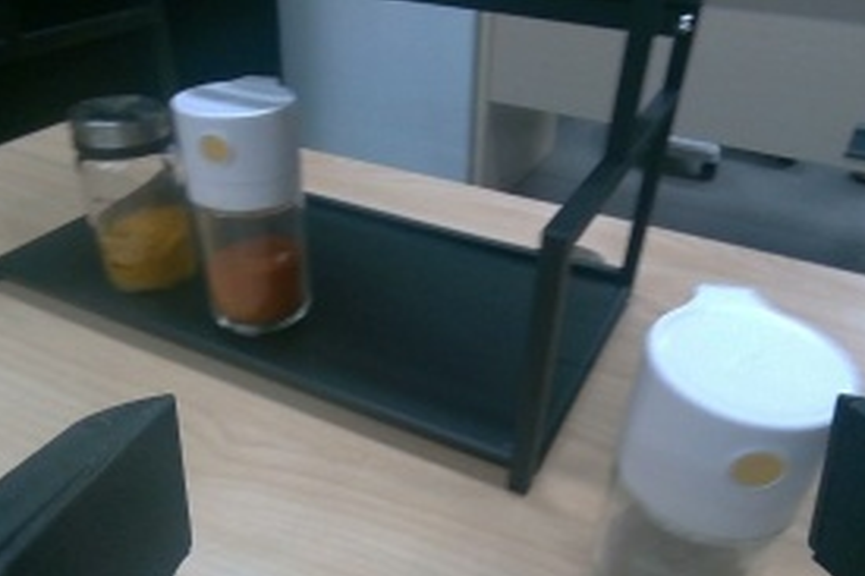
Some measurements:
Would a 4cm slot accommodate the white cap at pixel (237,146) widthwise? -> no
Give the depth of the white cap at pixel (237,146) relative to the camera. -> Depth: 30.8cm.
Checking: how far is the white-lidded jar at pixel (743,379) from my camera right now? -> I'd estimate 17.7cm.
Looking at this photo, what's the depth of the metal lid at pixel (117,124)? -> Roughly 36.1cm from the viewpoint.
